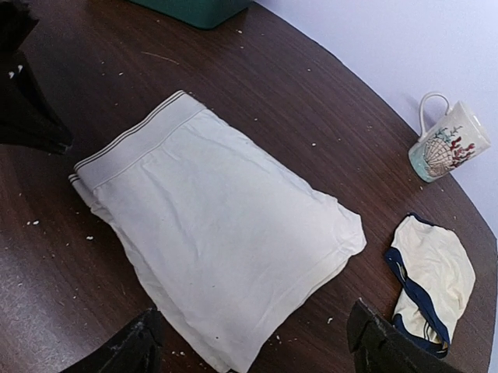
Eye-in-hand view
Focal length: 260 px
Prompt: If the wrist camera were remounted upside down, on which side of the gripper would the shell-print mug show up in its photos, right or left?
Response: Left.

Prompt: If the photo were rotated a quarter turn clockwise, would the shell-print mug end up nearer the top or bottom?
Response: Bottom.

